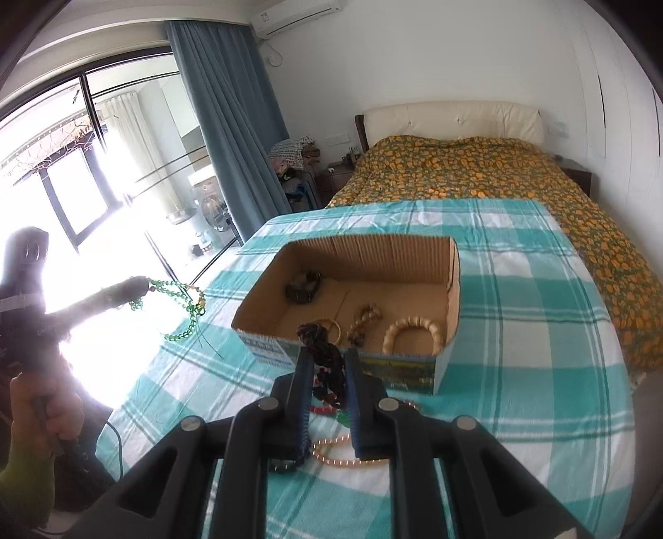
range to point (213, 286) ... 623 mm.
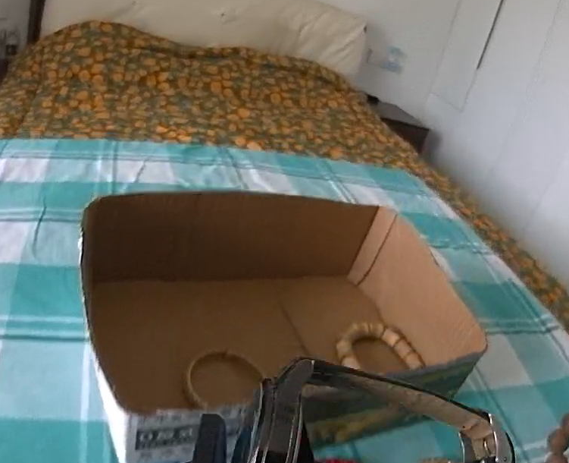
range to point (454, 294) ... 396 mm.
